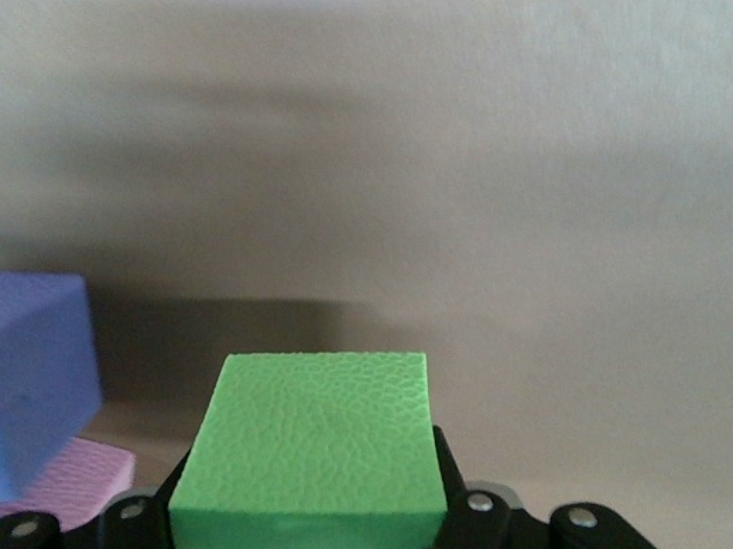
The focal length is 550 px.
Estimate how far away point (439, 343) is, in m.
0.223
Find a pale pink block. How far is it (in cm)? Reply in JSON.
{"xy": [91, 472], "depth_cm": 23.8}
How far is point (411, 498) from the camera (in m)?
0.113
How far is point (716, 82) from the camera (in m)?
0.184
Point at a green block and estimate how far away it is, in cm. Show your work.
Location: (310, 486)
Edge pixels: (185, 469), (438, 469)
Size in pixels = 438 - 185 = 253 px
Real size: about 5.7 cm
Distance from the camera = focal length * real size / size in pixels = 550 * 5.7 / 253 = 12.4 cm
